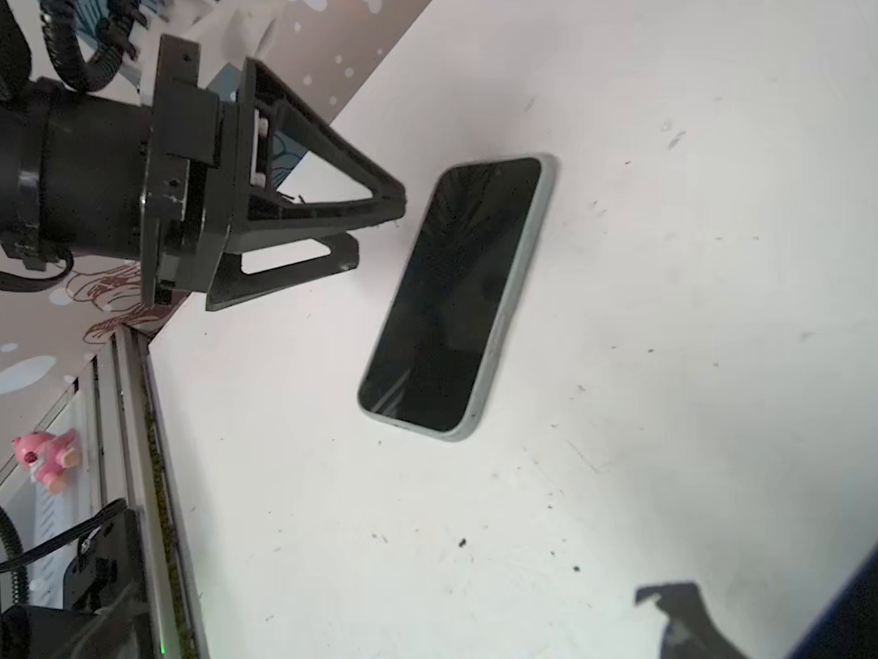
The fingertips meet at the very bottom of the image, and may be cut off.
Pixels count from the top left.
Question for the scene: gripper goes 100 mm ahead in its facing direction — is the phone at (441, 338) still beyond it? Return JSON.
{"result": true}

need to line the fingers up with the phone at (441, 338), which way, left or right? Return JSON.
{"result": "right"}

